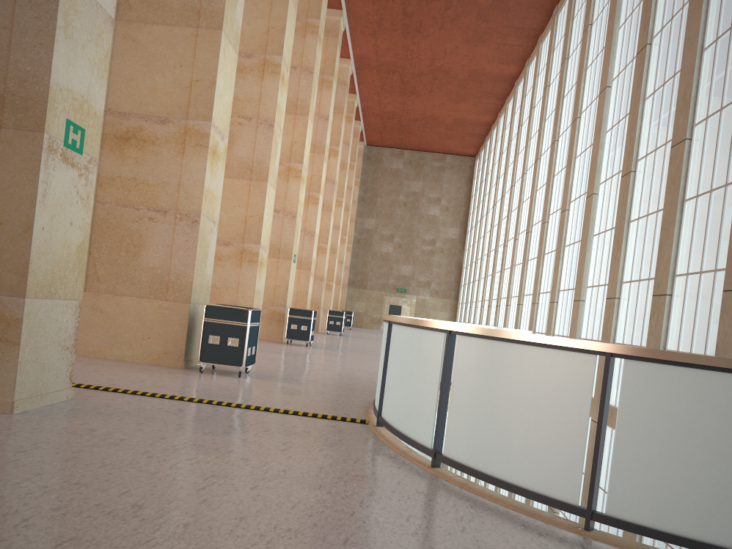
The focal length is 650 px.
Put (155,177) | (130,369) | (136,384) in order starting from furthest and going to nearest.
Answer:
(155,177)
(130,369)
(136,384)

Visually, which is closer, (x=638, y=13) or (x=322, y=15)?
(x=638, y=13)

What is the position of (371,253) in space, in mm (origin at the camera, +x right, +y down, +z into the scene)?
(523, -1999, 62091)

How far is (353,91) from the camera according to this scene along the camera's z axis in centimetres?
4787

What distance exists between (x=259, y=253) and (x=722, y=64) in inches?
540

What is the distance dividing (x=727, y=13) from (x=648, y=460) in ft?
39.4

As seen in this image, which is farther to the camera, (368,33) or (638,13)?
(368,33)

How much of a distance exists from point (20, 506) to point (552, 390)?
15.7 feet

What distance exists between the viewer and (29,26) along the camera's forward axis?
8.25 metres

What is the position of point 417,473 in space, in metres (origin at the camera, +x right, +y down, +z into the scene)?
(0.60, 2.30, 7.40)

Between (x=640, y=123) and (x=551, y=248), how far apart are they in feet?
29.9

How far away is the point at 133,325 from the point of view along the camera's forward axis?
48.1 feet

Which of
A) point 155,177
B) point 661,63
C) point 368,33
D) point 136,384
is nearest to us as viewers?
point 136,384

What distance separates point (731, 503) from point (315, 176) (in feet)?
101

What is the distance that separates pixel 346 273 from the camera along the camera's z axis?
200ft

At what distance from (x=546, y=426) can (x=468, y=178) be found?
2257 inches

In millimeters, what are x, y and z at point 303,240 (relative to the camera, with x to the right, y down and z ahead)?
(-3327, -1812, 34605)

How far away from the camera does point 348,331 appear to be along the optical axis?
48665 mm

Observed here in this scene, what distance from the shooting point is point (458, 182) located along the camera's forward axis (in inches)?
2446

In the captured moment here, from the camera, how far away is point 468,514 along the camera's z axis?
600 centimetres

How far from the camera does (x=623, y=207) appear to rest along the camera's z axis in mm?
18240

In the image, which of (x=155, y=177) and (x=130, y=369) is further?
(x=155, y=177)

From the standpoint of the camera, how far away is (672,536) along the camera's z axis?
5433 mm
